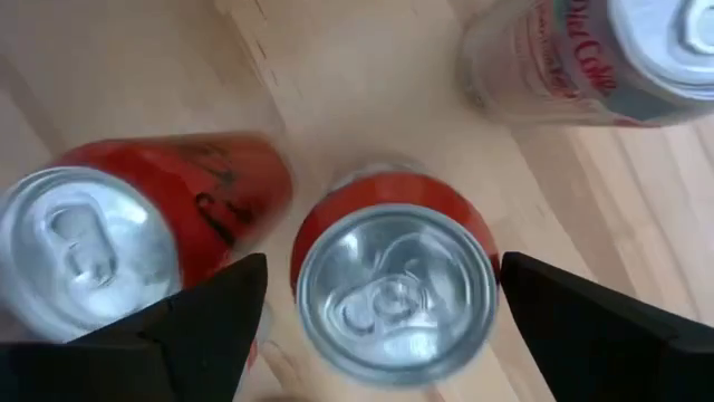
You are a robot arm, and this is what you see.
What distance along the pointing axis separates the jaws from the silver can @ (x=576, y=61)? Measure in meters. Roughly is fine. ~0.01 meters
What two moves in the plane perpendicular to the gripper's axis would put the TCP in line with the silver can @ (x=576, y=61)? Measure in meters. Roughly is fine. Right: 0.05 meters and up: 0.06 meters
